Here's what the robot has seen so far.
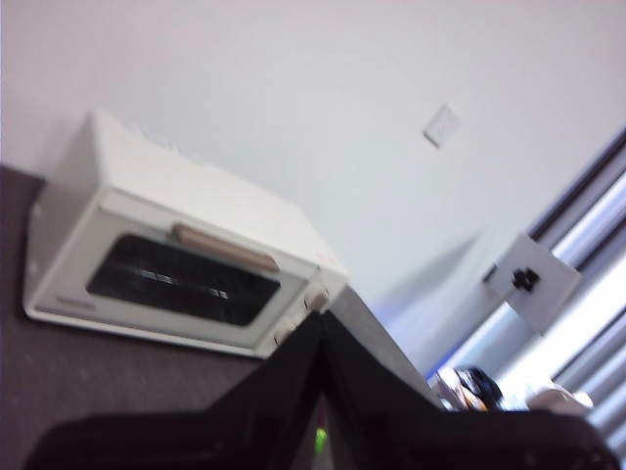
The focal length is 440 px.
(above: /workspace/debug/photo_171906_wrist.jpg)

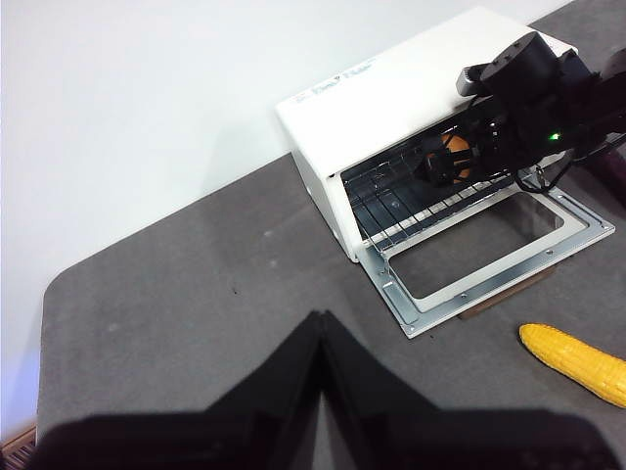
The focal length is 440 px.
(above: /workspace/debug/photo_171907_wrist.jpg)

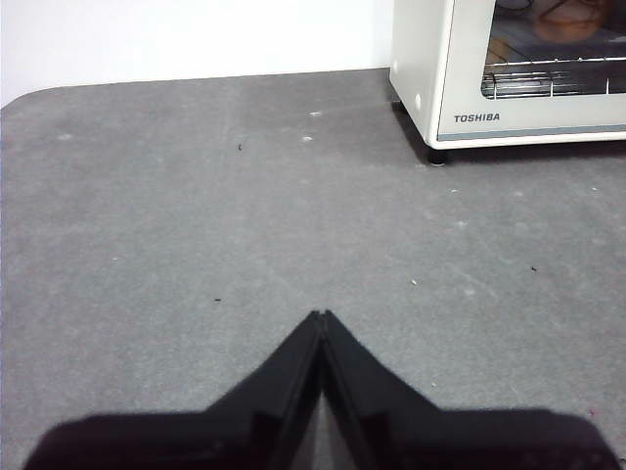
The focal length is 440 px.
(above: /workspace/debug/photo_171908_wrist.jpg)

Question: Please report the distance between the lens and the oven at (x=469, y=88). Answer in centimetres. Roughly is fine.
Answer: 38

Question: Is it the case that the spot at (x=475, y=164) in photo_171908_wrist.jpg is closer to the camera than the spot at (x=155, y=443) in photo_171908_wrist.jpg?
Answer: no

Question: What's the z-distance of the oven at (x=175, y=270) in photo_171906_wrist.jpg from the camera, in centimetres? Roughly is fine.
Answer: 50

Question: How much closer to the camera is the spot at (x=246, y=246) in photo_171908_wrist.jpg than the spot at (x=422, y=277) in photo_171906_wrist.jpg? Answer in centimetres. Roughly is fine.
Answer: 112

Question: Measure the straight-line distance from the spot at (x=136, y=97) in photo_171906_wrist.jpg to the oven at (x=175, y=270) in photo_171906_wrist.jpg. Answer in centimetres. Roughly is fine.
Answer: 39

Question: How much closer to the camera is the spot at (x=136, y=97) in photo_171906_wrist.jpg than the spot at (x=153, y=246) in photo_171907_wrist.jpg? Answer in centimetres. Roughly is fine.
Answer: 12

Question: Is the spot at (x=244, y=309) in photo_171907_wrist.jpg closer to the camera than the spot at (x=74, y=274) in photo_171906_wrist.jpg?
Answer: no

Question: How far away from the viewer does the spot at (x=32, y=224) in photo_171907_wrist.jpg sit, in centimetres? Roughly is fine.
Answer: 81

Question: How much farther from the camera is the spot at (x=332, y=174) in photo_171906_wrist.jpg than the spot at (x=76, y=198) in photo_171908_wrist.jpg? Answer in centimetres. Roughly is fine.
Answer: 62

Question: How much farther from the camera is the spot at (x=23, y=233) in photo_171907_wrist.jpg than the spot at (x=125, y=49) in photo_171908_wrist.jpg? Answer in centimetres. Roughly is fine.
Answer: 13

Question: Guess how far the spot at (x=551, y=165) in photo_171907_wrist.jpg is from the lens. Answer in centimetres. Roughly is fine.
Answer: 68

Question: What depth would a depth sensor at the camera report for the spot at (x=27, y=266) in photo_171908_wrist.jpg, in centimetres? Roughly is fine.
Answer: 33

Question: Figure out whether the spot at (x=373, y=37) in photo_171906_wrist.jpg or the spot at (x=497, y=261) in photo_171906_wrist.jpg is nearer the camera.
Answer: spot at (x=373, y=37) in photo_171906_wrist.jpg

